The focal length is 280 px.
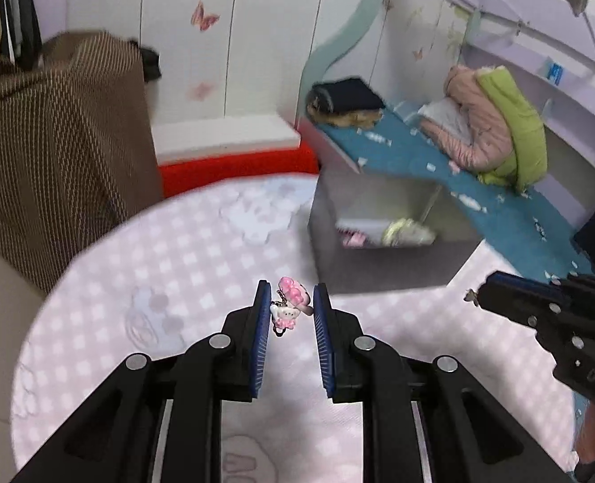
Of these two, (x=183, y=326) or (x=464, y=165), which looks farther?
(x=464, y=165)

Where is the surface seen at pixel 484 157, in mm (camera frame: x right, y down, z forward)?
(846, -359, 979)

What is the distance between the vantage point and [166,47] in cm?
83.7

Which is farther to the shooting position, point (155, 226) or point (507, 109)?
point (507, 109)

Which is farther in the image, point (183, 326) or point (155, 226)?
point (155, 226)

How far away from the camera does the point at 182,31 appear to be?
815mm

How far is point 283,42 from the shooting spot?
1015 mm

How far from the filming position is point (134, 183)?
2.037 feet

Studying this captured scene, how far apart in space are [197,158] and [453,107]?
1.244 m

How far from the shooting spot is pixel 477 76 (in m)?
0.920

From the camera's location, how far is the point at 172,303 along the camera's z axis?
20.6cm

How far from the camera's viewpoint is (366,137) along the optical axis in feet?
3.683

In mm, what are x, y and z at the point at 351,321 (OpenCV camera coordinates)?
(20, 30, 97)

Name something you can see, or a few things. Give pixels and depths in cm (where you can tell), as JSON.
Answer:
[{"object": "pink checked cloth", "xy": [183, 256], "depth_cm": 23.9}, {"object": "brown dotted cover", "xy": [36, 148]}, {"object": "pale bead bracelet", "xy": [406, 231]}]

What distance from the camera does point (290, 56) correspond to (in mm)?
1083

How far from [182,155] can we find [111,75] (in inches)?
20.27

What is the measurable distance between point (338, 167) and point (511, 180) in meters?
0.902

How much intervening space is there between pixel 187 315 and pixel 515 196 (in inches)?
58.16
